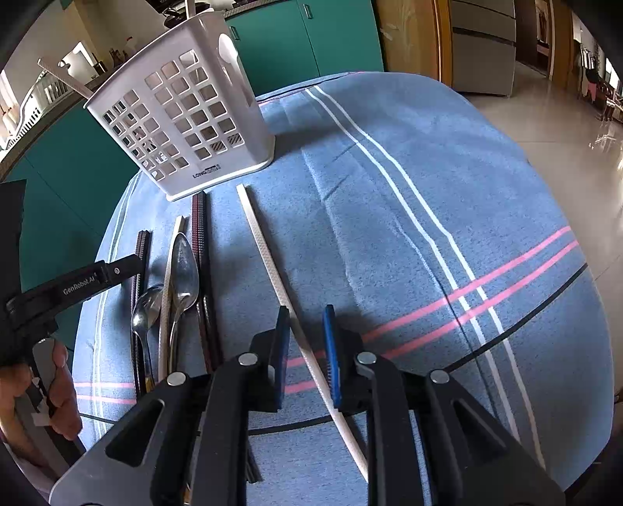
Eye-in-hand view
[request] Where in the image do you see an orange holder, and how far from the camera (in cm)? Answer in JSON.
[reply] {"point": null, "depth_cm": null}
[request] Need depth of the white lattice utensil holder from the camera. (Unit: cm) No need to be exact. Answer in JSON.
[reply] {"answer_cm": 16}
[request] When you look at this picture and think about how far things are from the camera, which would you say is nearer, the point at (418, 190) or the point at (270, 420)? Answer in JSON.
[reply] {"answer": "point at (270, 420)"}
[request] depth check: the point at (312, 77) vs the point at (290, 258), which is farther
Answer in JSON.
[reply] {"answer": "point at (312, 77)"}
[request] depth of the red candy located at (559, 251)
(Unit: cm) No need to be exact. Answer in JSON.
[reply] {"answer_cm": null}
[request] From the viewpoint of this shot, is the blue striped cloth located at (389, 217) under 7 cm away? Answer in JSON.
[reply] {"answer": false}
